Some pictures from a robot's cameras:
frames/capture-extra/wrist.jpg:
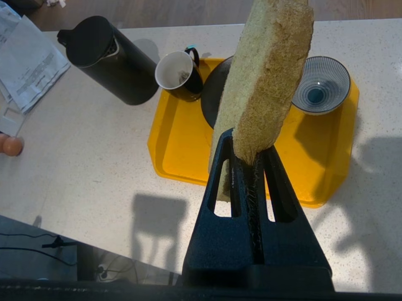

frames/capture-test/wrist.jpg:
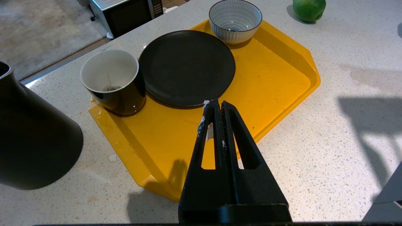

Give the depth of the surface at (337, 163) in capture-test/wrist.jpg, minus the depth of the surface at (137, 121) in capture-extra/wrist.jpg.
-14.1 in
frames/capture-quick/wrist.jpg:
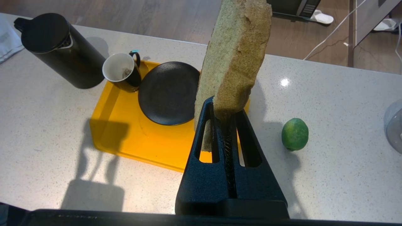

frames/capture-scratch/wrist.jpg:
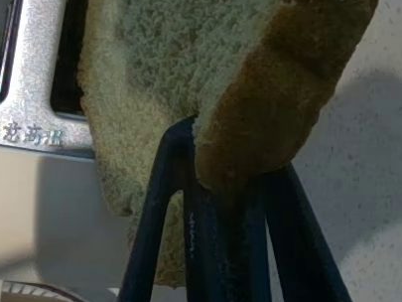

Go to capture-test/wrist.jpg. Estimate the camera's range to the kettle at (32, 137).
approximately 10.5 in
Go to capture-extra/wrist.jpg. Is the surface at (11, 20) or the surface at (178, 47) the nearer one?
the surface at (178, 47)
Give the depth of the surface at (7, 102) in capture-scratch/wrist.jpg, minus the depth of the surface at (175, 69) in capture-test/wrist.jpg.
-10.2 in
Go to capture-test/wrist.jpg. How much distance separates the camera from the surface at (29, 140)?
approximately 10.4 in
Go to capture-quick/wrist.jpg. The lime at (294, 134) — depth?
approximately 19.5 in
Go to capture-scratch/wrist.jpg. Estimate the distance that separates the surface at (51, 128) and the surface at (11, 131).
approximately 0.4 in
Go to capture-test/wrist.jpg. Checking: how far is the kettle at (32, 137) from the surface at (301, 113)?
approximately 17.5 in
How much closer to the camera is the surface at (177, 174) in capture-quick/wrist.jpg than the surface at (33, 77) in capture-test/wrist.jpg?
41.5 in
